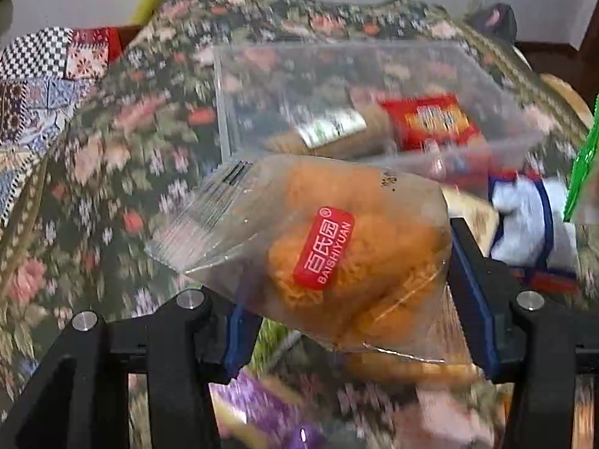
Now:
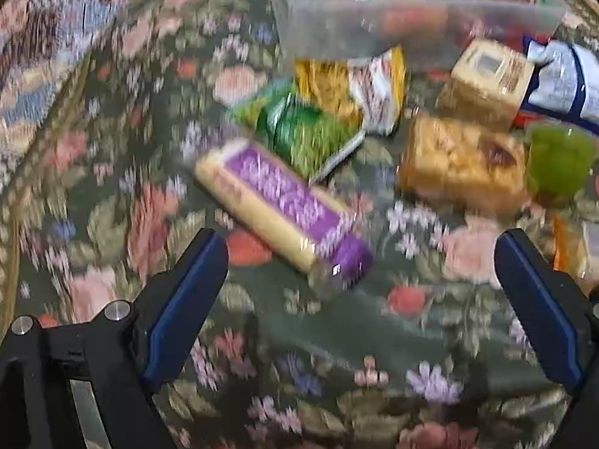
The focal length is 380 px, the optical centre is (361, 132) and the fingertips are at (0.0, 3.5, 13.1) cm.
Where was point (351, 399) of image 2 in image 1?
out of view
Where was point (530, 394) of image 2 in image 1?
out of view
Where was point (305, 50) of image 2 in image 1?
[248, 221]
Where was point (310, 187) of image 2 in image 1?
[259, 379]
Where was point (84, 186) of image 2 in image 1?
[46, 327]
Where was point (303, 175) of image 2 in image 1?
[252, 369]
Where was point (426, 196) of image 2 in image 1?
[375, 379]
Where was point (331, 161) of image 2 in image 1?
[280, 348]
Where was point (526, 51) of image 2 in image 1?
[492, 195]
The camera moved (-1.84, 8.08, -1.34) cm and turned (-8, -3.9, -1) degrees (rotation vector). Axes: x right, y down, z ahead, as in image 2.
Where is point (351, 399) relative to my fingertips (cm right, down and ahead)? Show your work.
In image 1: out of view, so can't triangulate
Estimated depth ≈ 14.6 cm
Right of the camera ≈ -0.5 cm
Down from the camera ≈ 12.6 cm
From the fingertips = (right, down, depth) - fingertips = (-0.5, 12.6, 14.6) - (0.0, 3.5, 13.1) = (-0.5, 9.1, 1.5) cm
Between the fingers? no
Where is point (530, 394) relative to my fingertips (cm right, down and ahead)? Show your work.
In image 1: out of view, so can't triangulate
Estimated depth ≈ 14.0 cm
Right of the camera ≈ 8.4 cm
Down from the camera ≈ 13.0 cm
From the fingertips = (right, down, depth) - fingertips = (8.4, 13.0, 14.0) - (0.0, 3.5, 13.1) = (8.4, 9.5, 0.9) cm
Between the fingers? no
